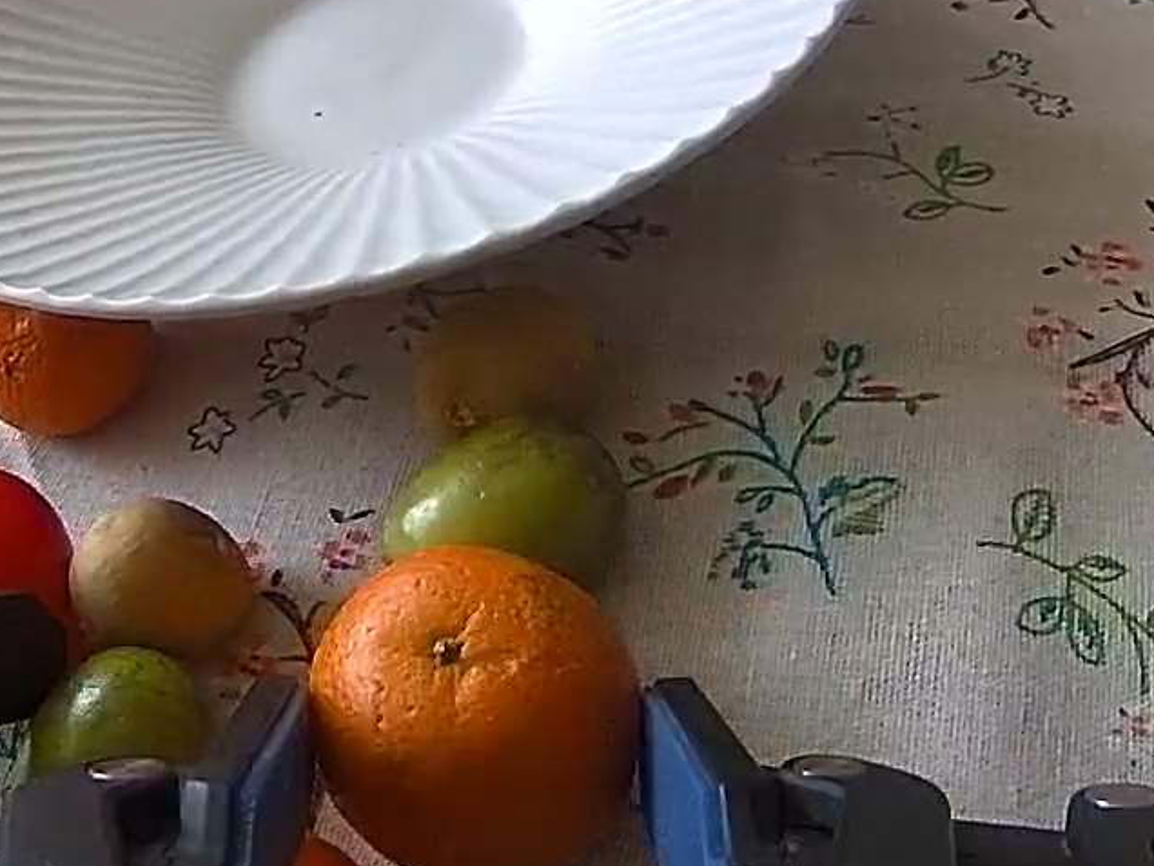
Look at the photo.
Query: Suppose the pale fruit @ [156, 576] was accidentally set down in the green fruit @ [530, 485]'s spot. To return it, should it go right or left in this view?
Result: Left
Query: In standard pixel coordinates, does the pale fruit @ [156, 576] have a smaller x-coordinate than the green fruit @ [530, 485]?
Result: Yes
